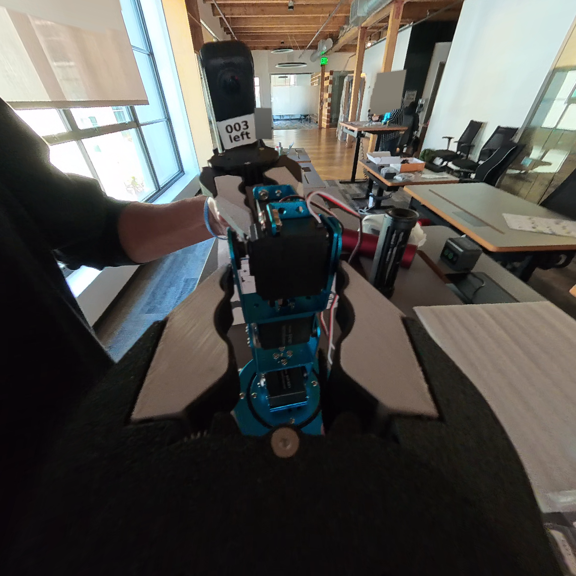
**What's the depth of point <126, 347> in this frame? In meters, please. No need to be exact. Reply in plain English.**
The depth at point <126, 347> is 1.8 m.

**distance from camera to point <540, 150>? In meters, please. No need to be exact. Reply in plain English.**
The estimated depth of point <540, 150> from the camera is 3.7 m.

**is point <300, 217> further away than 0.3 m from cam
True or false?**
False

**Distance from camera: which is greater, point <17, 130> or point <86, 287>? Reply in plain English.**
Between point <86, 287> and point <17, 130>, the one that lies farther from the camera is point <86, 287>.

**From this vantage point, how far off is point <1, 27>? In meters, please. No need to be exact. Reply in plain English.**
The distance between the lens and point <1, 27> is 1.4 m.

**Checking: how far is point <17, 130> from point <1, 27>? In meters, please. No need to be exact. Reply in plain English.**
The distance of point <17, 130> from point <1, 27> is about 2.2 m.

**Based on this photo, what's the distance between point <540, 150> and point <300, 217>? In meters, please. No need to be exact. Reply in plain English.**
Point <540, 150> and point <300, 217> are 5.7 m apart.

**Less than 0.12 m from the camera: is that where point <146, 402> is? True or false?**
True

